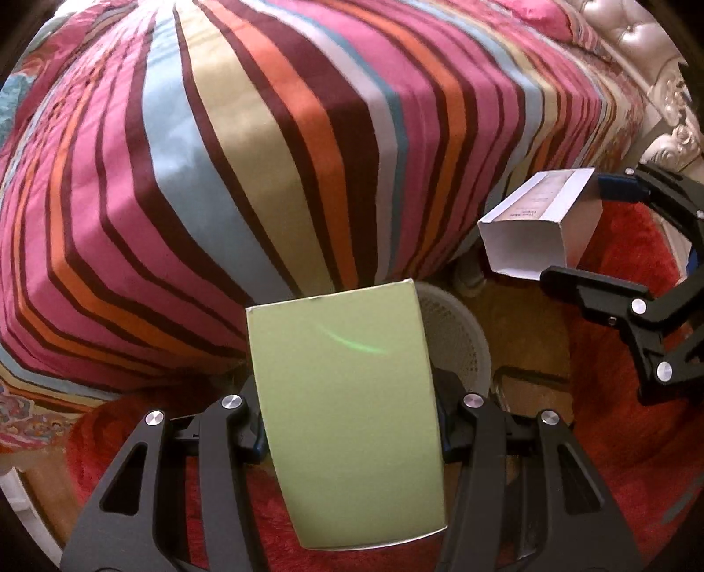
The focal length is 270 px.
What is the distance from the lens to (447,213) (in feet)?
0.809

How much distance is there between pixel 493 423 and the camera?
2.43 inches

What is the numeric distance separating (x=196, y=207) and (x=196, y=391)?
0.295 metres

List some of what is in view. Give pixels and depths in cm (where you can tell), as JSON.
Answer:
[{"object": "light green box", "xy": [348, 396], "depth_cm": 6.4}, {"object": "red rug", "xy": [625, 440]}]

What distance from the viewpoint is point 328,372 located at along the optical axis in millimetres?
65

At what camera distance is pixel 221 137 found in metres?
0.106

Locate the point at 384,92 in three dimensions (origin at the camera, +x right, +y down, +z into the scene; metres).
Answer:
(0.018, -0.109, 0.122)

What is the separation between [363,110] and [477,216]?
22.7 cm

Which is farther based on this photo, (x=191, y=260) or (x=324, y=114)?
(x=191, y=260)

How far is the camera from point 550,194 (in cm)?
10.0

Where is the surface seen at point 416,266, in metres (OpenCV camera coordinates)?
(0.092, -0.028, 0.374)

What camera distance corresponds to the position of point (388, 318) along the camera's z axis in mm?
69

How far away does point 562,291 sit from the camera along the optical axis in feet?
0.286

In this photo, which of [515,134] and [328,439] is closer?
[328,439]

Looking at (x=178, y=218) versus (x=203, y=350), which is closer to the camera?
(x=178, y=218)

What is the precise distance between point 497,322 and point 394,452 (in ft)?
2.101

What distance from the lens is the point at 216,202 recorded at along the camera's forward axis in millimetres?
121
